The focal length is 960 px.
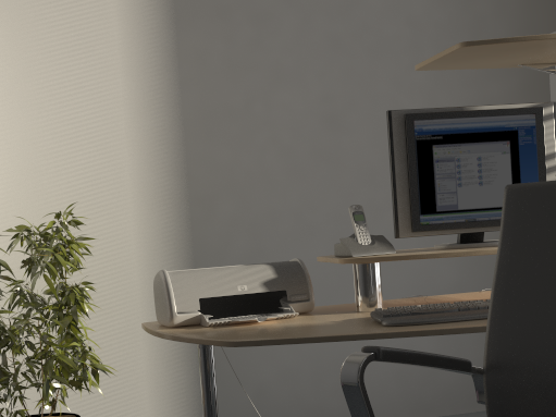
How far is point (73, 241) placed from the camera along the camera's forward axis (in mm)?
3918

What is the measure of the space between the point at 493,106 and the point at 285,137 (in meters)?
1.65

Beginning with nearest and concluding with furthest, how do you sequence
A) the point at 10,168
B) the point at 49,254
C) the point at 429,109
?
the point at 429,109
the point at 49,254
the point at 10,168

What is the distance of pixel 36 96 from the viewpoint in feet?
13.8

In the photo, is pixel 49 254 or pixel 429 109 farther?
pixel 49 254

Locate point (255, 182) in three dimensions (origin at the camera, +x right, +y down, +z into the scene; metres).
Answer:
(-0.10, -0.12, 4.36)

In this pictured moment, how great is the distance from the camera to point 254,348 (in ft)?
14.3

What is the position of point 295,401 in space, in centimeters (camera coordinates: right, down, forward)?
(8, 88, 437)

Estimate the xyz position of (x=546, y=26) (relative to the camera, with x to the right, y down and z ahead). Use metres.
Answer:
(1.30, -0.88, 4.66)

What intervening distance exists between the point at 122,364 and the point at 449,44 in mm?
2105

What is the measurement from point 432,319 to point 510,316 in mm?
565

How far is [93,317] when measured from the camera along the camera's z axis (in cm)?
421

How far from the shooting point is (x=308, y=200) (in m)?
4.41

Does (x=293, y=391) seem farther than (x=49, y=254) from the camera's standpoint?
Yes

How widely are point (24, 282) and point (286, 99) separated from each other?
1397 millimetres

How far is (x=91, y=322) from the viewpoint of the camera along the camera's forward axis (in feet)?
13.8

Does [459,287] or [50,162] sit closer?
[50,162]

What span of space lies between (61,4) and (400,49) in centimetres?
152

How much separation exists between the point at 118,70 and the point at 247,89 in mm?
566

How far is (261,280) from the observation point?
2.77 metres

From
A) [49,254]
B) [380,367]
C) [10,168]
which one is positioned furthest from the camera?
[380,367]

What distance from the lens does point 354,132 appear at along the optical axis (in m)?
4.46

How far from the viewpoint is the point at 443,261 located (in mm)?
4528
